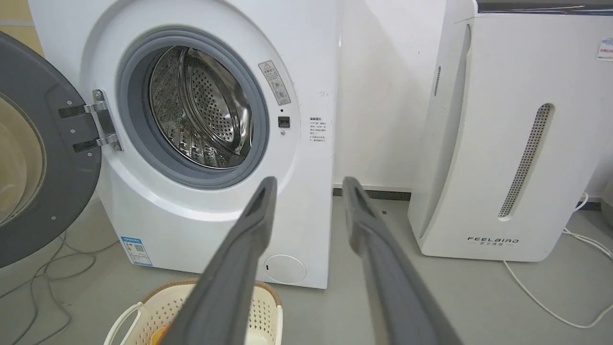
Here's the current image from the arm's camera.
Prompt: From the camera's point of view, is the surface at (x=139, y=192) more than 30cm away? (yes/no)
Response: Yes.

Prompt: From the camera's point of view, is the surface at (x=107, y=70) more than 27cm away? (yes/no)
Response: Yes.

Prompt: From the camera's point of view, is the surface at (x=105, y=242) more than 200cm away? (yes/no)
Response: No.

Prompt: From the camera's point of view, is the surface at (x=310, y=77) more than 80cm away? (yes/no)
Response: No.

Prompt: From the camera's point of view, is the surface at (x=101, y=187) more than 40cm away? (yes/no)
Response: Yes.

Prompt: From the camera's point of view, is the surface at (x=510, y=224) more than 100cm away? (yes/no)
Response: No.

